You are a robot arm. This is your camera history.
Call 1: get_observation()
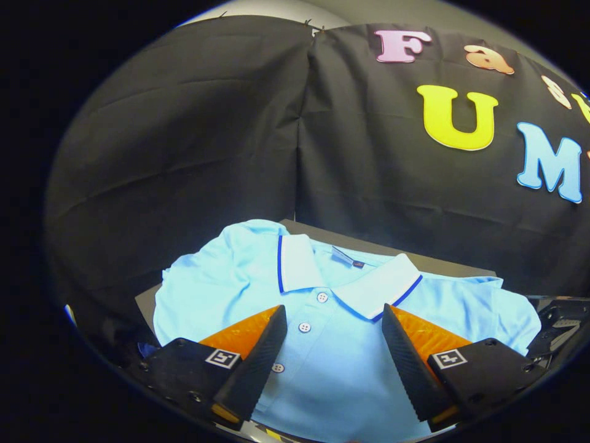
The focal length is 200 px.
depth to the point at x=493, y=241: 47.7 centimeters
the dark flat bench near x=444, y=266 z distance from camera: 21.6 centimeters
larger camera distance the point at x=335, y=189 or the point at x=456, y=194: the point at x=335, y=189
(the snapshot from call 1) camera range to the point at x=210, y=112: 52.4 centimeters
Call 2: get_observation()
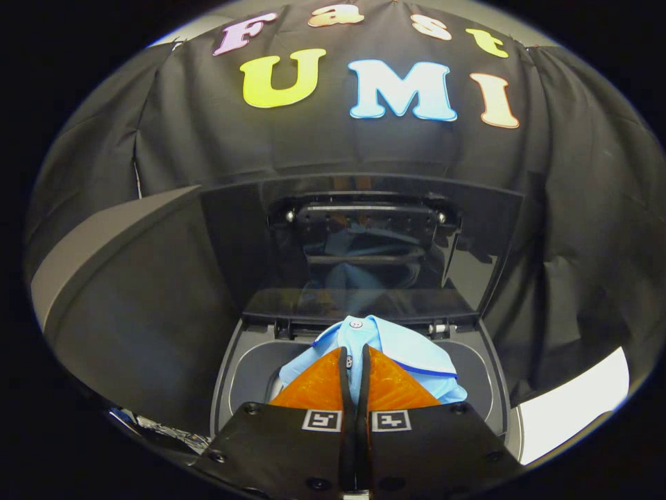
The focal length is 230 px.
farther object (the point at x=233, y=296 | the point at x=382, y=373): the point at x=233, y=296
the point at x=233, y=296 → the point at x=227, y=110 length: 77.5 centimeters
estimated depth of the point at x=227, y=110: 60.8 centimeters
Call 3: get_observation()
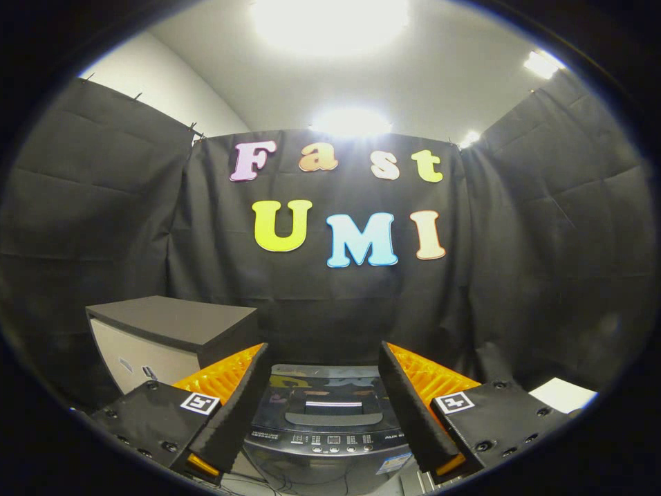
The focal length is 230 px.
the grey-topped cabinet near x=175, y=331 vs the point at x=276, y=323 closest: the grey-topped cabinet near x=175, y=331
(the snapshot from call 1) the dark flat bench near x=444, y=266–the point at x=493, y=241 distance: 58.9 centimeters
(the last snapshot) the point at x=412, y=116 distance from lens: 222.0 centimeters
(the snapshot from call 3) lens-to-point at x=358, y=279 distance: 108.7 centimeters
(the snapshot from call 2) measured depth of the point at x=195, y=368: 20.8 centimeters
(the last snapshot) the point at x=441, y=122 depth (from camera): 219.6 centimeters
